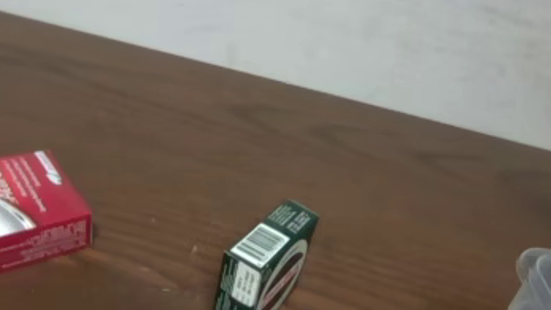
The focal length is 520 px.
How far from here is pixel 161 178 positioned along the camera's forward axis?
0.405 m

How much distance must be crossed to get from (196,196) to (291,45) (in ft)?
0.861

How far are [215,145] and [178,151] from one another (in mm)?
37

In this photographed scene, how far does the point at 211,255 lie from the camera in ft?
1.134

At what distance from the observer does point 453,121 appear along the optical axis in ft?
2.040

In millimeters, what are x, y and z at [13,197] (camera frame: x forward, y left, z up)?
(306, 154, -25)

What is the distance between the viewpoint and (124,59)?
56.7 centimetres

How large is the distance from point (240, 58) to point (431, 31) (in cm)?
21.7

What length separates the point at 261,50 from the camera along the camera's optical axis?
0.596 meters

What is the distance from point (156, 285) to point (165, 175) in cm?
11.4

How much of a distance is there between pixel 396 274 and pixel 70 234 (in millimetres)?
223

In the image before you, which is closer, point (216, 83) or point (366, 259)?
point (366, 259)

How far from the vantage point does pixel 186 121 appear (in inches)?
19.17

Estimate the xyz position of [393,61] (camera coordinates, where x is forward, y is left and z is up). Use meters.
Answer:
(0.590, -0.135, 0.107)

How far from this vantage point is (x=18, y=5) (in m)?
0.594

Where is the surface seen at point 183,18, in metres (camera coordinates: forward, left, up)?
(0.585, 0.103, 0.153)

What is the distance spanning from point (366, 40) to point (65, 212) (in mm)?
389

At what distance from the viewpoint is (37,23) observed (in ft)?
1.948

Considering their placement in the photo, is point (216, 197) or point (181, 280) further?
point (216, 197)

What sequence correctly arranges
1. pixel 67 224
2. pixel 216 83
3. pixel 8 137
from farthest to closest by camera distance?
pixel 216 83
pixel 8 137
pixel 67 224

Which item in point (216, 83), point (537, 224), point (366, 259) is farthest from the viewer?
point (216, 83)

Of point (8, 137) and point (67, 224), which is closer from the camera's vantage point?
point (67, 224)

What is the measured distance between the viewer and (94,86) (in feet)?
1.649
